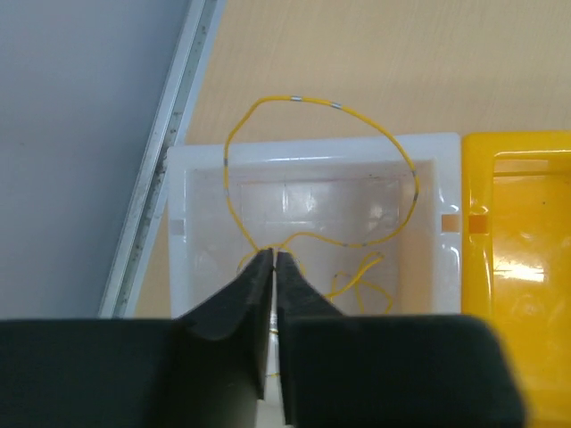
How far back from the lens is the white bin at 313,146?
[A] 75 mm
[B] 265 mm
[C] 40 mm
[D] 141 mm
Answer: D
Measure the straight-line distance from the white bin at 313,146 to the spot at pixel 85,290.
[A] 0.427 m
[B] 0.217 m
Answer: B
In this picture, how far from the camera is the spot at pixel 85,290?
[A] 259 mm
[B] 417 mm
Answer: A
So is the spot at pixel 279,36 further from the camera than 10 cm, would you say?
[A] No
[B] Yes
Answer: B
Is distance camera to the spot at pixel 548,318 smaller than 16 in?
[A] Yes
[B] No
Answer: A
